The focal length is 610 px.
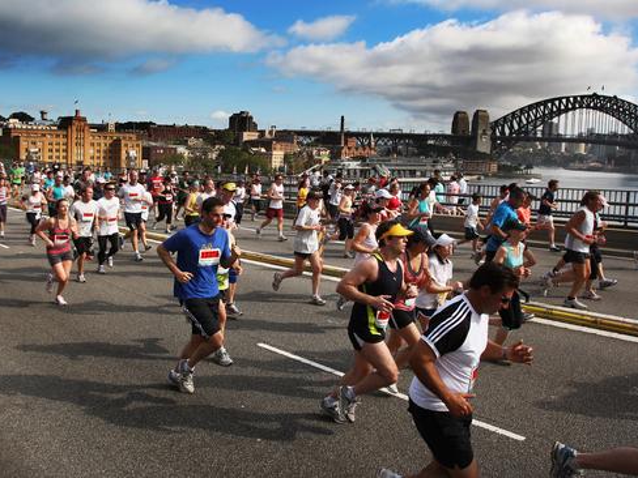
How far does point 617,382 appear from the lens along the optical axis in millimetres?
6651

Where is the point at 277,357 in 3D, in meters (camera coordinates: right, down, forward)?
(-0.48, 1.38, 7.10)

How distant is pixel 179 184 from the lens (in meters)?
28.1

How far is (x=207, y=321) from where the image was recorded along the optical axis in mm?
5738

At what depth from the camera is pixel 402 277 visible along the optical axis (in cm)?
527

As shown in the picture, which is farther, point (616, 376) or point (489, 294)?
point (616, 376)

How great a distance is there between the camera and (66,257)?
32.0ft

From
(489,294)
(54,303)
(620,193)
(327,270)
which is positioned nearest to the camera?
(489,294)

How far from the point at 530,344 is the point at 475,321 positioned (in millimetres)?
4805

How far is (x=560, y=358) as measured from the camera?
7378 mm

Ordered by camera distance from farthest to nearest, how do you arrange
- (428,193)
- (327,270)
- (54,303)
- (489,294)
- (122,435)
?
(428,193) > (327,270) > (54,303) > (122,435) > (489,294)

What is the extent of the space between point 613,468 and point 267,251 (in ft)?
39.9

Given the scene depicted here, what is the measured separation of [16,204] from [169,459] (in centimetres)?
2778

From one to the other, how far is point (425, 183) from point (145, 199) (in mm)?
6997

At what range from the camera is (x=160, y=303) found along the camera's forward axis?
9678 mm

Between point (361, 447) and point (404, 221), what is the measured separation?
11.4 m

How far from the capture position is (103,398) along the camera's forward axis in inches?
227

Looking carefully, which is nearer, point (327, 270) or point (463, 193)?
point (327, 270)

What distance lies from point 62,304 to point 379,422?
618 centimetres

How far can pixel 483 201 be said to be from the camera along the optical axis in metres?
23.4

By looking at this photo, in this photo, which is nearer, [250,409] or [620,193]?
[250,409]

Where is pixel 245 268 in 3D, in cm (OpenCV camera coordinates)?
(-158, 63, 1295)

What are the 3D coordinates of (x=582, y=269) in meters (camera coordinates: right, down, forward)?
(4.05, 0.47, 9.68)
